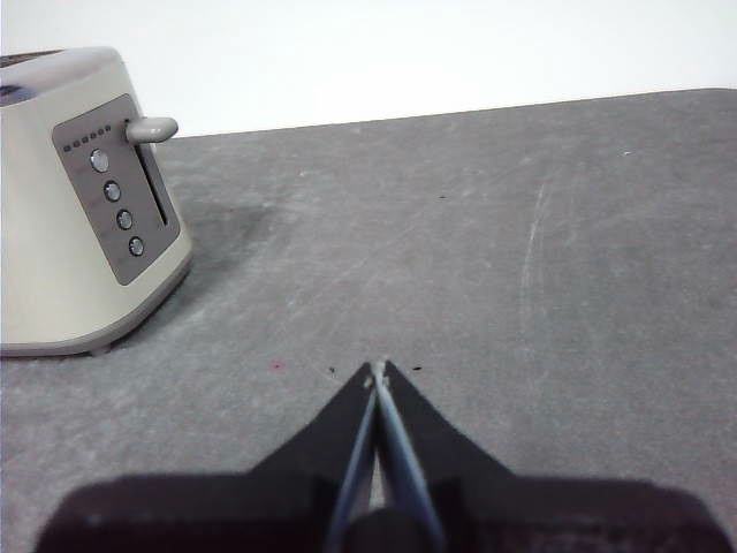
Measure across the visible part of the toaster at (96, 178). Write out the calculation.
True size ≈ 20.3 cm
Opposite edges: (96, 47), (96, 351)
Apparent size = 351 - 47 = 304 px
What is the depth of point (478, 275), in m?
0.39
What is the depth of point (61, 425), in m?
0.31
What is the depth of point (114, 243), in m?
0.34
